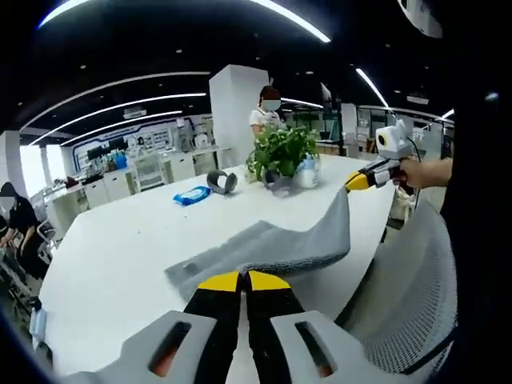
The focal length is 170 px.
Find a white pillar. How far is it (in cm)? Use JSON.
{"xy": [235, 87], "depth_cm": 306.0}
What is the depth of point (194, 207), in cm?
70.9
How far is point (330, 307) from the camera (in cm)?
23.4
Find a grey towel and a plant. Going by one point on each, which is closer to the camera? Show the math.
Grey towel: pixel (267, 248), depth ≈ 40.6 cm
Plant: pixel (282, 150), depth ≈ 77.4 cm
Depths: 40.6 < 77.4
Closer to the camera: grey towel
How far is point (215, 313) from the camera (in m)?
0.060
